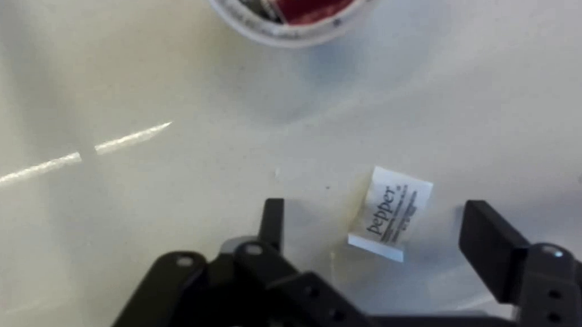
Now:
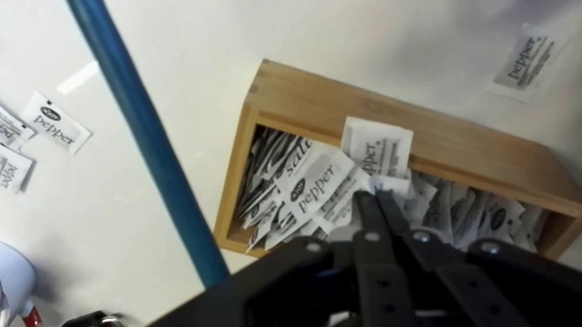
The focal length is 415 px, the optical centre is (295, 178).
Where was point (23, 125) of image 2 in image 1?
out of view
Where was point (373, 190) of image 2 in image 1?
moved
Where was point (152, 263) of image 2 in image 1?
out of view
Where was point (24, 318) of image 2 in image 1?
out of view
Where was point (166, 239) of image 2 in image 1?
out of view
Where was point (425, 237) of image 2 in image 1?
on the gripper
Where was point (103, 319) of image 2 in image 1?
out of view
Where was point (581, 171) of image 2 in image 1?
out of view
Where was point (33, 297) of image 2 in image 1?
out of view
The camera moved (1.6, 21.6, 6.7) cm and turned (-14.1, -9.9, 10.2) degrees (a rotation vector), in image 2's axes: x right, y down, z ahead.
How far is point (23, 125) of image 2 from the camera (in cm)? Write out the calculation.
In image 1: out of view, so can't triangulate
Depth by eye ≈ 26.4 cm
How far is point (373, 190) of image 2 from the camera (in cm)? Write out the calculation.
In image 1: it moved, so can't triangulate
Depth by eye ≈ 17.7 cm
